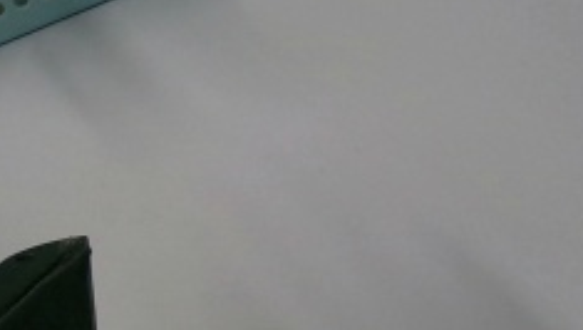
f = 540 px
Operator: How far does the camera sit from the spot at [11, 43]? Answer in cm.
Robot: 34.6
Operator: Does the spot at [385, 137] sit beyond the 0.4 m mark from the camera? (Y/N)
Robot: N.
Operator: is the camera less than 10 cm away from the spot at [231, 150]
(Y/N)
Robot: N.
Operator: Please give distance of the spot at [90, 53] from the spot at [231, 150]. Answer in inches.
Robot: 5.1
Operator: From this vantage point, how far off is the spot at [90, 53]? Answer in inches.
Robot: 13.1
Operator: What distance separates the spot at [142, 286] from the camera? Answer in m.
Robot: 0.214
